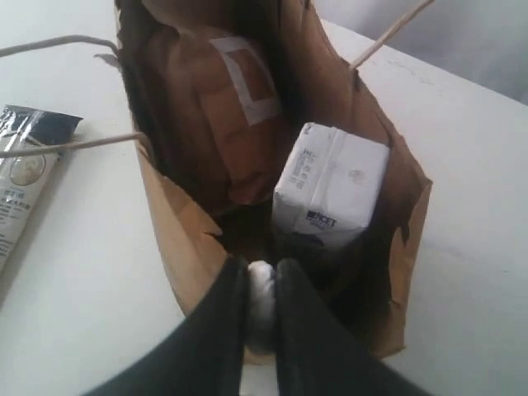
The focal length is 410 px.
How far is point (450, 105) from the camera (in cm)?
52.7
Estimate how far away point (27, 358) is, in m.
0.380
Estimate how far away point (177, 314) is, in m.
0.398
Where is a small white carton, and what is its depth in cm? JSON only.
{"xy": [327, 189], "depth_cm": 18.2}
